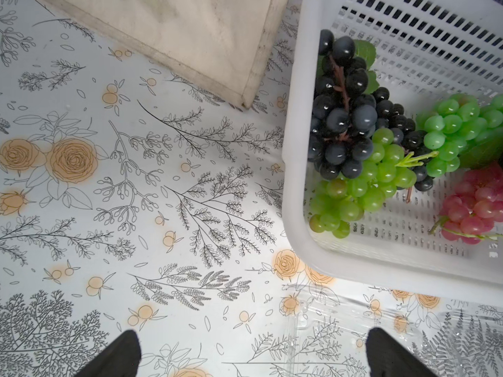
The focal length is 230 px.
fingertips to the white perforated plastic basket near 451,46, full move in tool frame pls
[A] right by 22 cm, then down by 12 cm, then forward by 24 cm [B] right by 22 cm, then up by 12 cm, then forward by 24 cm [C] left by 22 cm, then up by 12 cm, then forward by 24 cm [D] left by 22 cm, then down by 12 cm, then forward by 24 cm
B
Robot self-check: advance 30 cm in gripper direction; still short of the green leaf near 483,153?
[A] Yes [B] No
B
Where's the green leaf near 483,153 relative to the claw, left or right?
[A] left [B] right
B
